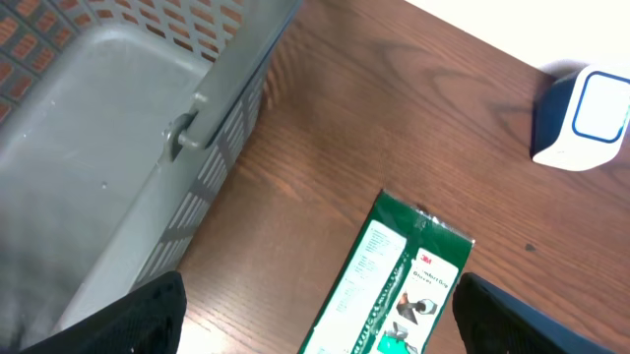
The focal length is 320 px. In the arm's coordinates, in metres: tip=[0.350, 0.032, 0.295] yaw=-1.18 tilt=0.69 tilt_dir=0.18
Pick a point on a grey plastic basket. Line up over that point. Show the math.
Grey plastic basket: at (132, 74)
Spot straight below the gripper: (273, 258)
Offset right in the picture ~ -0.179 m
Offset up in the picture ~ 0.216 m
Picture right, in the arm's axes = (cos(yaw), sin(yaw)) = (cos(-1.18), sin(-1.18)) = (0.381, -0.925)
Picture up, in the arm's axes = (-sin(yaw), cos(yaw)) = (0.925, 0.381)
Move = offset right * picture right + offset up * picture up = -0.179 * (0.381, -0.925) + 0.216 * (0.925, 0.381) = (0.132, 0.248) m
Goal = tip + move = (0.350, 0.032) + (0.132, 0.248) = (0.482, 0.280) m
Length of the move = sqrt(0.132**2 + 0.248**2) = 0.281 m
Lined up before moving (within 0.02 m)? 0.281 >= 0.02, so no
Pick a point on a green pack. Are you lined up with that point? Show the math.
Green pack: at (379, 315)
Spot straight below the gripper: (273, 258)
Offset right in the picture ~ 0.127 m
Offset up in the picture ~ -0.065 m
Picture right, in the arm's axes = (cos(yaw), sin(yaw)) = (cos(-1.18), sin(-1.18)) = (0.381, -0.925)
Picture up, in the arm's axes = (-sin(yaw), cos(yaw)) = (0.925, 0.381)
Move = offset right * picture right + offset up * picture up = 0.127 * (0.381, -0.925) + (-0.065) * (0.925, 0.381) = (-0.012, -0.142) m
Goal = tip + move = (0.350, 0.032) + (-0.012, -0.142) = (0.338, -0.110) m
Length of the move = sqrt((-0.012)**2 + (-0.142)**2) = 0.143 m
Lined up (within 0.02 m)? 0.143 >= 0.02, so no
